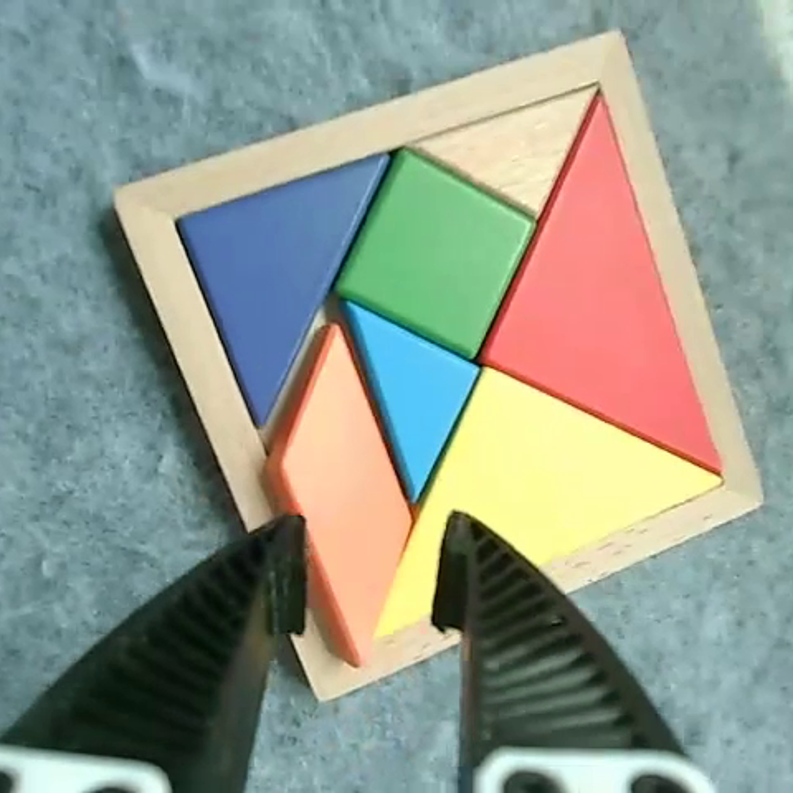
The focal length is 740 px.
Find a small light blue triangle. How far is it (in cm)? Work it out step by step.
Position in the image: (412, 389)
Opposite edges: (379, 402), (476, 366)
Size in pixels = √((476 - 379)² + (402 - 366)²) = 103 px
Physical size ≈ 2.4 cm
Depth = focal length × physical size / size in pixels = 740 × 2.4 / 103 = 17.2 cm
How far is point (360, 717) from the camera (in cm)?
17.7
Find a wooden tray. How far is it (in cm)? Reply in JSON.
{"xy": [374, 132], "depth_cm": 16.3}
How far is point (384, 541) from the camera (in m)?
0.17
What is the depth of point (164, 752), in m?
0.08
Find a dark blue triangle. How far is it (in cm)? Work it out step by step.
Position in the image: (275, 263)
Opposite edges: (180, 221), (327, 292)
Size in pixels = √((327 - 180)² + (292 - 221)²) = 163 px
Physical size ≈ 3.4 cm
Depth = focal length × physical size / size in pixels = 740 × 3.4 / 163 = 15.4 cm
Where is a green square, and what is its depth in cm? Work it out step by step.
Position in the image: (433, 248)
Opposite edges: (401, 324), (470, 183)
Size in pixels = √((470 - 401)² + (324 - 183)²) = 157 px
Physical size ≈ 3.5 cm
Depth = focal length × physical size / size in pixels = 740 × 3.5 / 157 = 16.5 cm
